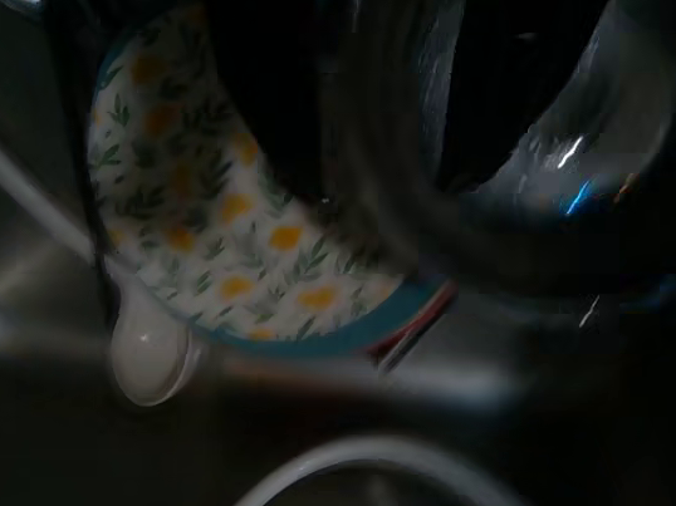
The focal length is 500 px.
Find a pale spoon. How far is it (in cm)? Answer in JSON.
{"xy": [151, 357], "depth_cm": 32.7}
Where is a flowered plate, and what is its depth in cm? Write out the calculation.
Position in the image: (211, 229)
Opposite edges: (103, 63), (349, 351)
Span in the image = sqrt((349 - 103)^2 + (351 - 63)^2) = 379 px
Actual span ≈ 19.8 cm
Distance from the camera = focal length * actual span / span in the image = 500 * 19.8 / 379 = 26.1 cm
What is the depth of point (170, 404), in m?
0.319
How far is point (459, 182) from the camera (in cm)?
10.8
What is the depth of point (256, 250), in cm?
27.0
